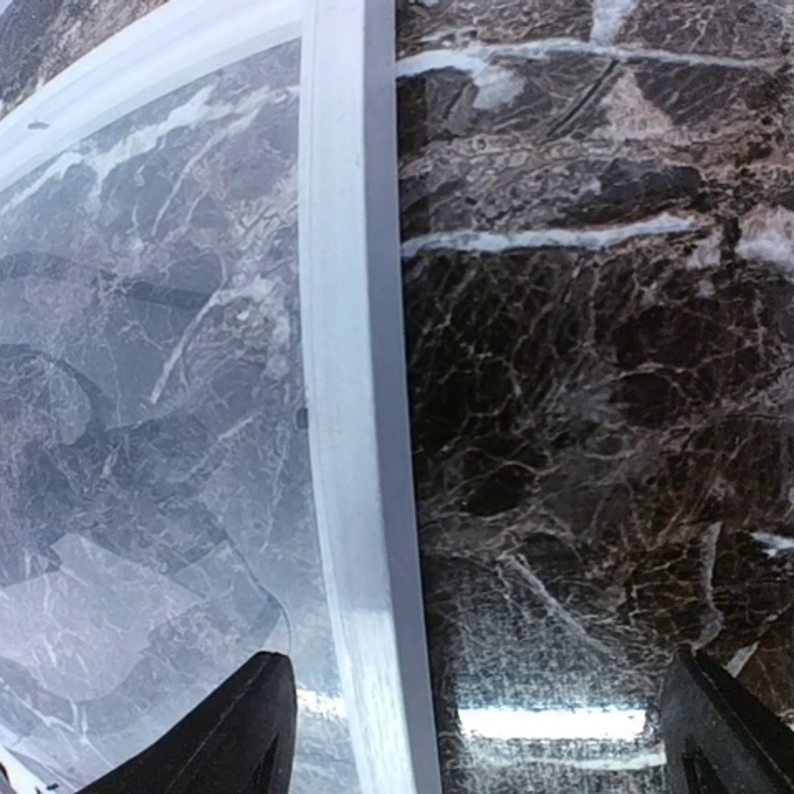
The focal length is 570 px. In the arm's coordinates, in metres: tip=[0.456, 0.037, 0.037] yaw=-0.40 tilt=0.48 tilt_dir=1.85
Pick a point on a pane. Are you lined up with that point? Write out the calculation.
Pane: at (141, 553)
Spot straight below the gripper: (513, 631)
Gap right in the image ≈ -0.120 m
Gap up in the image ≈ -0.002 m
Image right, in the arm's axes = (cos(yaw), sin(yaw)) = (cos(-0.40), sin(-0.40)) = (0.921, -0.389)
Image up, in the arm's axes = (-sin(yaw), cos(yaw)) = (0.389, 0.921)
Move = gap right × image right + gap up × image up = -0.120 × (0.921, -0.389) + (-0.002) × (0.389, 0.921) = (-0.111, 0.045) m
New position = tip + move = (0.456, 0.037) + (-0.111, 0.045) = (0.345, 0.082) m
Distance to move = √((-0.111)² + 0.045²) = 0.120 m
Lined up (within 0.02 m)? 0.120 ≥ 0.02, so no
